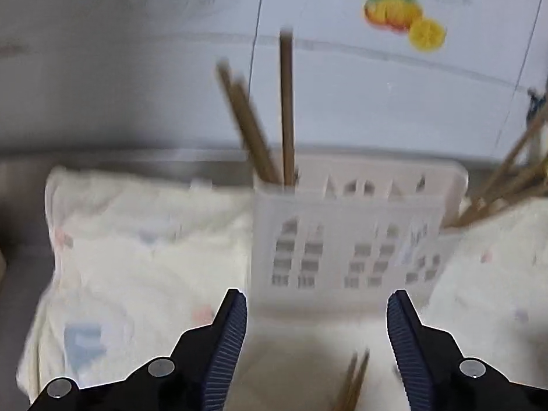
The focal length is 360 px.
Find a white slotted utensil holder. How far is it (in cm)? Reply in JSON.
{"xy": [348, 234], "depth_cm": 27.1}
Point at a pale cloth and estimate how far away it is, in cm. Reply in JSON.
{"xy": [126, 250], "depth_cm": 32.6}
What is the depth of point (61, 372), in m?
0.214
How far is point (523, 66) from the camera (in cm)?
38.1
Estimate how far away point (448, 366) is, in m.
0.078
